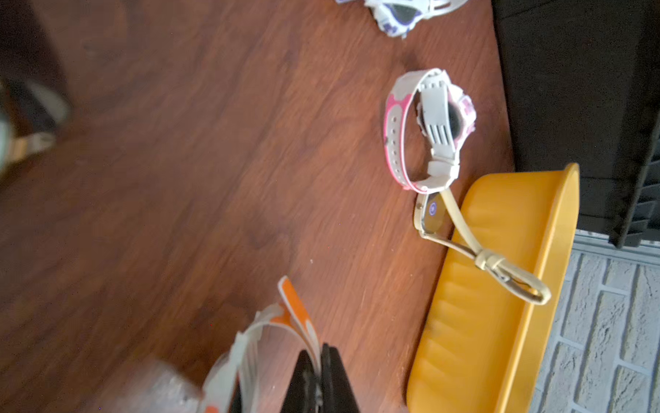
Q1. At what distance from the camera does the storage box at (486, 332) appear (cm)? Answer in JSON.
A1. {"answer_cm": 17.5}

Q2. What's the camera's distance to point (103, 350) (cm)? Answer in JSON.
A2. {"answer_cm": 7.1}

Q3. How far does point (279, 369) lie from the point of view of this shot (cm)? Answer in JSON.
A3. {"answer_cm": 11.5}

